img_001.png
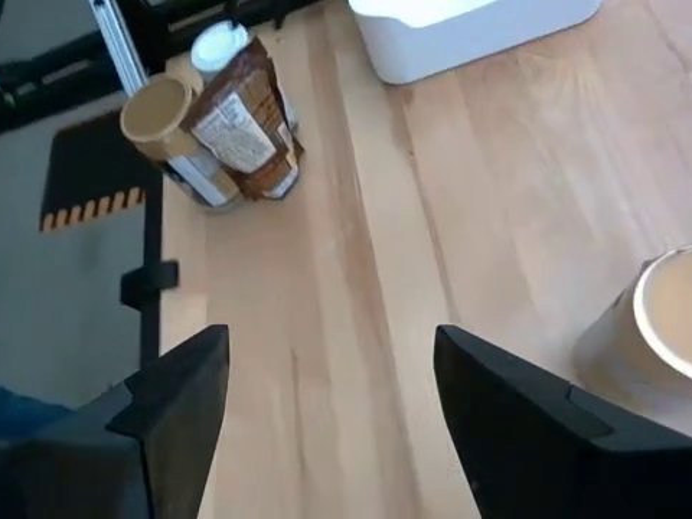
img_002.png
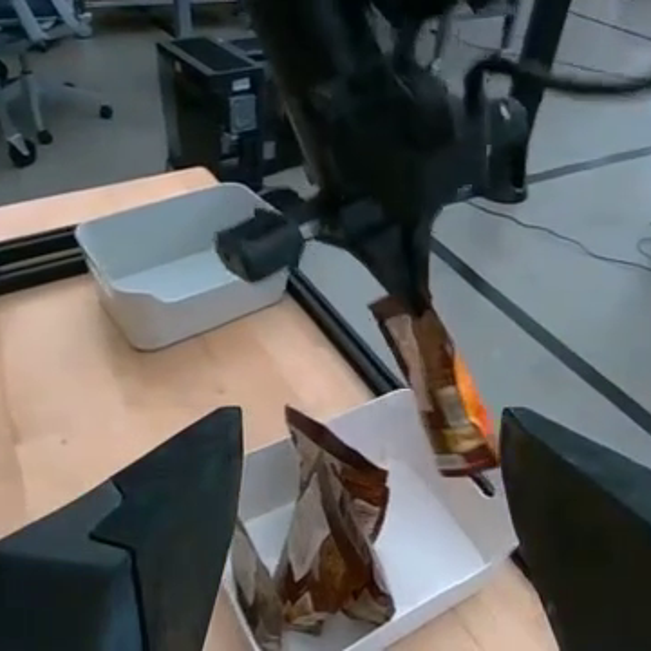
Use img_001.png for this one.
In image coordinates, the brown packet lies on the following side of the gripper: left.
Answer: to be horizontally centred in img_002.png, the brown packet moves left.
